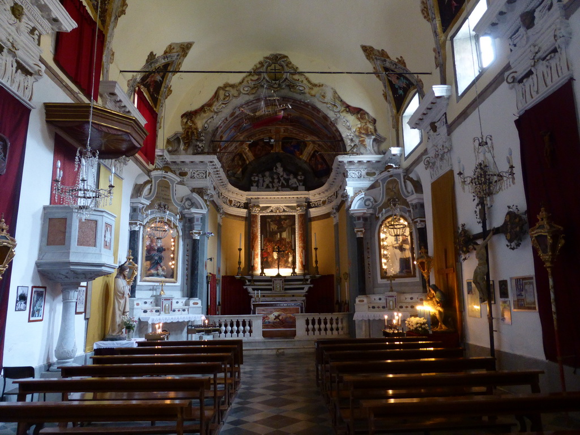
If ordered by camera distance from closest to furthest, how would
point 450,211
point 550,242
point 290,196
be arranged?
point 550,242
point 450,211
point 290,196

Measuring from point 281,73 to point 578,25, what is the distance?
1105 centimetres

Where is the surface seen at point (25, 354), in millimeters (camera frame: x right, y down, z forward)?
(-3981, 2056, 6738)

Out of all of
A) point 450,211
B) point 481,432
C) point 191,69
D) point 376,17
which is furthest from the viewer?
point 191,69

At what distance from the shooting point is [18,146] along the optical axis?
6582mm

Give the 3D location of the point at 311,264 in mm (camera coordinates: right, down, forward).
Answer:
(961, 2084, 19750)

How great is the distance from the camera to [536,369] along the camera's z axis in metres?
6.61

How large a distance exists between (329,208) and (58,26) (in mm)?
13358

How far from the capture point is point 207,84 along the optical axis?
15.7 m

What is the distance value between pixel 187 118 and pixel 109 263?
9089 millimetres

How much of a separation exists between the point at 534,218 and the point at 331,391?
3.91m

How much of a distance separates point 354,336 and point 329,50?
30.2 feet

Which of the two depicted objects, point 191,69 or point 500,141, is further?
point 191,69

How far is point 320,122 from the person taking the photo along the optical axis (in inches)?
677

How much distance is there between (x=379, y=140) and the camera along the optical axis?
51.2 feet

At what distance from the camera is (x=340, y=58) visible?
1462cm

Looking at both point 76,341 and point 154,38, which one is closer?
point 76,341

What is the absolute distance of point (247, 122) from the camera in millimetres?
17750

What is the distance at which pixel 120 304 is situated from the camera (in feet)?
32.2

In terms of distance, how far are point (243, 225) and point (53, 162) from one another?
42.1ft

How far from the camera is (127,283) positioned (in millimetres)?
10359

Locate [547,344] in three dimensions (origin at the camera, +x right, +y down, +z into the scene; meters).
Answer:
(3.66, 1.79, 6.35)

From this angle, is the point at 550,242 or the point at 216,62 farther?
the point at 216,62
